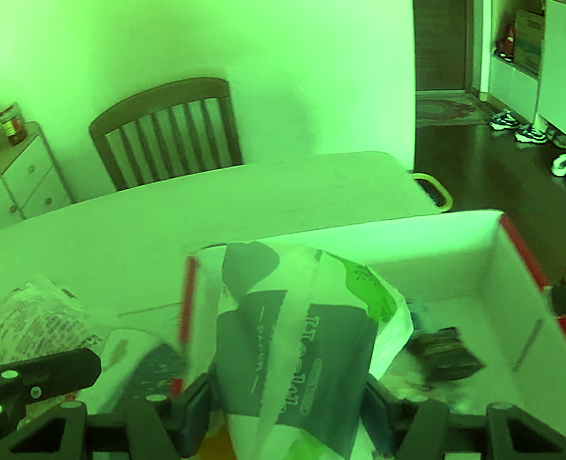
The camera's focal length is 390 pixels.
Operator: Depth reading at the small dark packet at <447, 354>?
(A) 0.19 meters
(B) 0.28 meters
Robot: B
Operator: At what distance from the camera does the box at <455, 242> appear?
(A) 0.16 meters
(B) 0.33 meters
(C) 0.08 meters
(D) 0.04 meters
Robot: B
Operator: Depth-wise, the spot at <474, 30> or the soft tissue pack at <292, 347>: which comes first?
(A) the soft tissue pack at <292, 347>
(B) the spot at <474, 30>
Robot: A
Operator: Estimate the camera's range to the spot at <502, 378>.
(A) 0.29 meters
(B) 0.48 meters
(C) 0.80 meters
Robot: A
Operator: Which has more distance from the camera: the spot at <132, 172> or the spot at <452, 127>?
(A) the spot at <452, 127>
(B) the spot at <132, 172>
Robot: A
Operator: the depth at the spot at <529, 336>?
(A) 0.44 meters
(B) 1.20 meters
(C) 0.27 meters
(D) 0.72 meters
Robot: C
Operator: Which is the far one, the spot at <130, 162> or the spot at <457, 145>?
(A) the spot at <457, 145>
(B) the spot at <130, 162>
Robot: A
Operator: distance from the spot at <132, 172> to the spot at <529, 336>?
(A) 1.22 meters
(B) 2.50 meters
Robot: A
